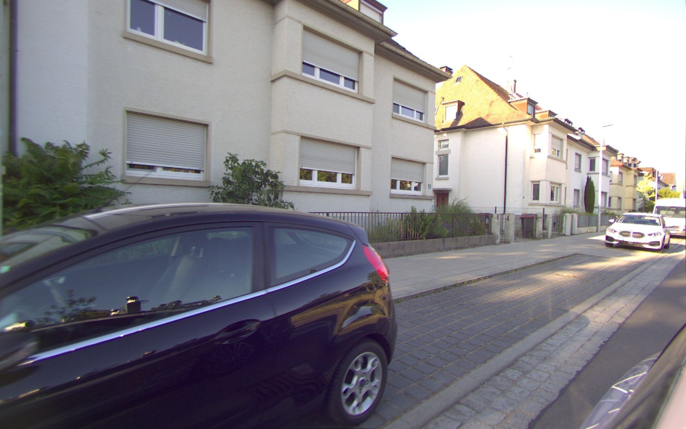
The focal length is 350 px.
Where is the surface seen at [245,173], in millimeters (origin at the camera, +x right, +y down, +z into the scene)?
(-2219, -852, 8462)

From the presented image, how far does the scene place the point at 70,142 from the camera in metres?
7.13

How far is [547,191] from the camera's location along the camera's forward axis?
23.0 metres

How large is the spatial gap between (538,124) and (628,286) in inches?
752

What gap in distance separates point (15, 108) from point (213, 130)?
377 centimetres

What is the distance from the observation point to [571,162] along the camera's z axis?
96.5 feet

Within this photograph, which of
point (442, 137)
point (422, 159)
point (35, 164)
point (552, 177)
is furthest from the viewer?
point (442, 137)

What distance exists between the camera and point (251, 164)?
340 inches

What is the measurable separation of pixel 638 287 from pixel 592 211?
23.8 meters

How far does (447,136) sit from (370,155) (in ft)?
50.4

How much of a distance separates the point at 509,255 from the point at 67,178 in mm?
10801

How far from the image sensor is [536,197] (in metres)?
26.9

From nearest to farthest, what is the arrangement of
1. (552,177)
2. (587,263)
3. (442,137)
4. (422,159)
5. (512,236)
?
(587,263)
(422,159)
(512,236)
(552,177)
(442,137)

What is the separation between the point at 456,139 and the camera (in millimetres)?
25803

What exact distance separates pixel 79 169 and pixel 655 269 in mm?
13700

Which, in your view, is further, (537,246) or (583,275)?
(537,246)

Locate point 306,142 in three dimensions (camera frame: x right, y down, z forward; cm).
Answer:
(-94, -191, 1038)

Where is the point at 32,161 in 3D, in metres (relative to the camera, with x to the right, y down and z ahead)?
(-5.35, -0.83, 6.19)

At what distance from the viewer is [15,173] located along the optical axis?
21.0 ft

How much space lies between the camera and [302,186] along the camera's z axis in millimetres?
10108

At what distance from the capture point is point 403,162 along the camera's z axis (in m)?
14.7

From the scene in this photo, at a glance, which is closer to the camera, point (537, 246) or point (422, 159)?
point (537, 246)

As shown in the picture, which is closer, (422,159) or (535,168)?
(422,159)
